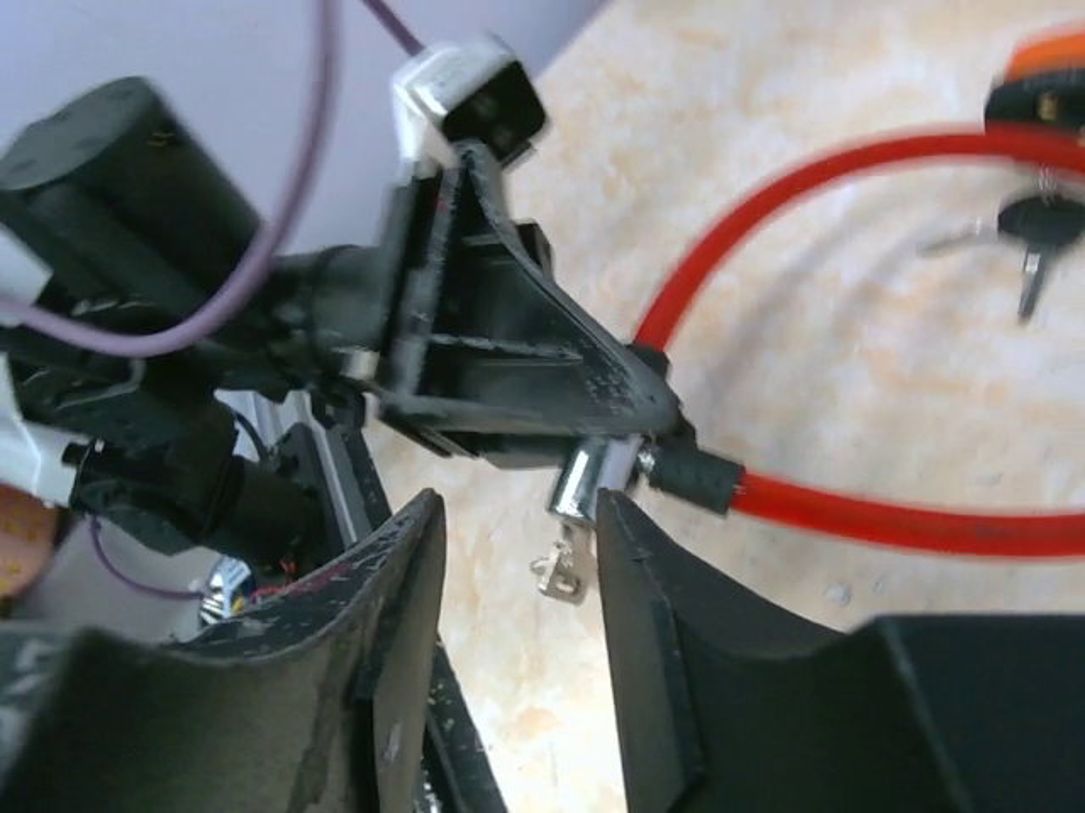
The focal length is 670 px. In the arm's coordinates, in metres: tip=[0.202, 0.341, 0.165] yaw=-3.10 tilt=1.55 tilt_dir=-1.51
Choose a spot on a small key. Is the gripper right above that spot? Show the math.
Small key: pixel (1045, 224)
Going straight down, the gripper lands at: (753, 673)
Error right in the image ≈ 0.153 m
Error up in the image ≈ 0.139 m
Image right, in the arm's axes = (cos(yaw), sin(yaw)) = (cos(-3.10), sin(-3.10)) = (-0.999, -0.042)
Image up, in the arm's axes = (-sin(yaw), cos(yaw)) = (0.042, -0.999)
Move = error right × image right + error up × image up = 0.153 × (-0.999, -0.042) + 0.139 × (0.042, -0.999) = (-0.147, -0.145) m
Target = tip + move = (0.202, 0.341) + (-0.147, -0.145) = (0.055, 0.196) m
Distance to move = √((-0.147)² + (-0.145)²) = 0.206 m
Lined up (within 0.02 m)? 0.206 ≥ 0.02, so no
